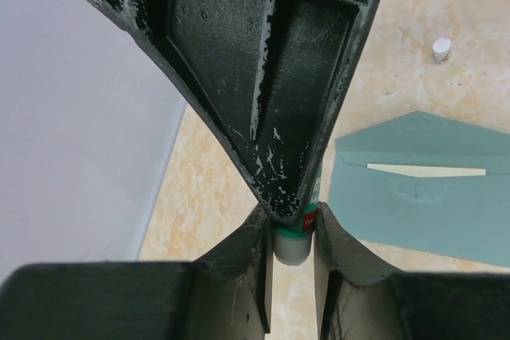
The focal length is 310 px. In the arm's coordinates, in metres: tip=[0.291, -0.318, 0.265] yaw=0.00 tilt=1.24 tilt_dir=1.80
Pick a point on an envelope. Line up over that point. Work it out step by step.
Envelope: pixel (462, 217)
Going straight down, the gripper lands at: (409, 241)
Offset right in the image ≈ 0.057 m
Offset up in the image ≈ 0.023 m
Image right, in the arm's axes = (cos(yaw), sin(yaw)) = (cos(0.00), sin(0.00)) = (1.000, 0.000)
Image up, in the arm's axes = (-sin(yaw), cos(yaw)) = (0.000, 1.000)
Move = offset right * image right + offset up * image up = 0.057 * (1.000, 0.000) + 0.023 * (0.000, 1.000) = (0.057, 0.023) m
Goal = tip + move = (0.291, -0.318) + (0.057, 0.023) = (0.348, -0.295) m
Distance to move = sqrt(0.057^2 + 0.023^2) = 0.061 m
Lined up before the move (within 0.02 m)? 0.061 >= 0.02, so no
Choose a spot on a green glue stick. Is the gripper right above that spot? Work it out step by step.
Green glue stick: pixel (291, 236)
Going straight down, the gripper lands at: (409, 241)
Offset right in the image ≈ 0.011 m (as if seen from straight overhead; perspective puts the point's pixel left of the landing spot)
Offset up in the image ≈ -0.015 m
Image right, in the arm's axes = (cos(yaw), sin(yaw)) = (cos(0.00), sin(0.00)) = (1.000, 0.000)
Image up, in the arm's axes = (-sin(yaw), cos(yaw)) = (0.000, 1.000)
Move = offset right * image right + offset up * image up = 0.011 * (1.000, 0.000) + (-0.015) * (0.000, 1.000) = (0.011, -0.015) m
Goal = tip + move = (0.291, -0.318) + (0.011, -0.015) = (0.302, -0.333) m
Distance to move = sqrt(0.011^2 + (-0.015)^2) = 0.019 m
Lined up (within 0.02 m)? 0.019 < 0.02, so yes
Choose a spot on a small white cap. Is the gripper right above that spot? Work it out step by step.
Small white cap: pixel (441, 46)
Going straight down, the gripper lands at: (409, 241)
Offset right in the image ≈ 0.066 m
Offset up in the image ≈ 0.219 m
Image right, in the arm's axes = (cos(yaw), sin(yaw)) = (cos(0.00), sin(0.00)) = (1.000, 0.000)
Image up, in the arm's axes = (-sin(yaw), cos(yaw)) = (0.000, 1.000)
Move = offset right * image right + offset up * image up = 0.066 * (1.000, 0.000) + 0.219 * (0.000, 1.000) = (0.066, 0.219) m
Goal = tip + move = (0.291, -0.318) + (0.066, 0.219) = (0.357, -0.099) m
Distance to move = sqrt(0.066^2 + 0.219^2) = 0.229 m
Lined up (within 0.02 m)? 0.229 >= 0.02, so no
